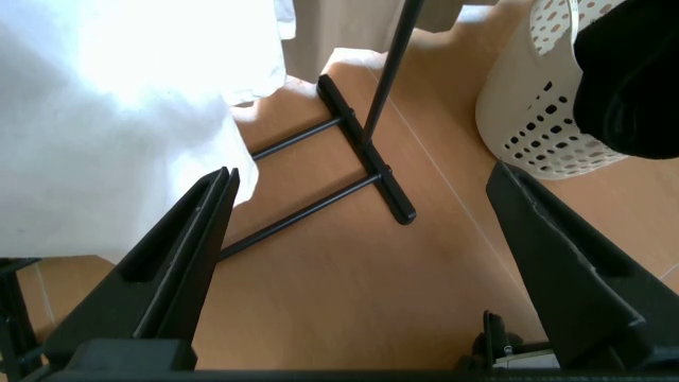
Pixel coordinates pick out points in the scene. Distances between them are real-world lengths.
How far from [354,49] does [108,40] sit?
0.755 meters

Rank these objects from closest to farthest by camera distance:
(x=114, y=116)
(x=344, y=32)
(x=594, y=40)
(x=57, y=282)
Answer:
1. (x=114, y=116)
2. (x=594, y=40)
3. (x=57, y=282)
4. (x=344, y=32)

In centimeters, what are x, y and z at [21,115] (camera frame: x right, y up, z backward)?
(-14.0, 3.4, -15.2)

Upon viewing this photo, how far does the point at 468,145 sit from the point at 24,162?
2.729ft

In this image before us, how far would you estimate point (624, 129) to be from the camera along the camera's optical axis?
1.511ft

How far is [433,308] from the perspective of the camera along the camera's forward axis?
70.3 centimetres

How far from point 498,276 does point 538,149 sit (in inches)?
10.92

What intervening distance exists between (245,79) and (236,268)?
416 millimetres

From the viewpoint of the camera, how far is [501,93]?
2.323 ft

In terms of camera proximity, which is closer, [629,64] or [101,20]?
[101,20]

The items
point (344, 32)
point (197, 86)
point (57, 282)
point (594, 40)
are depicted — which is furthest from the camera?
point (344, 32)

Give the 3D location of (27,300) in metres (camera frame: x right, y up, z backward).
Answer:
(-0.593, -0.211, -0.657)

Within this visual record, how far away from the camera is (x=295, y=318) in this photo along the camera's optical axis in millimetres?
680

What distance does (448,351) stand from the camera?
0.676 meters

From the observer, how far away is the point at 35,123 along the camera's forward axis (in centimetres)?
16.0

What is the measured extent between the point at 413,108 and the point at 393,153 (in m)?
0.139

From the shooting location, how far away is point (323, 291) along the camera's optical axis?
2.298ft

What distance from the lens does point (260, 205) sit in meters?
0.749

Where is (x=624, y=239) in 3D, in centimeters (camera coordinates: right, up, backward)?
(65.9, -11.1, -78.5)

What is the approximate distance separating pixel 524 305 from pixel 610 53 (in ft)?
1.625

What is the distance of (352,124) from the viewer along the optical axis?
2.616 ft

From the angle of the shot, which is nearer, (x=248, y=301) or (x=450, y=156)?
(x=248, y=301)
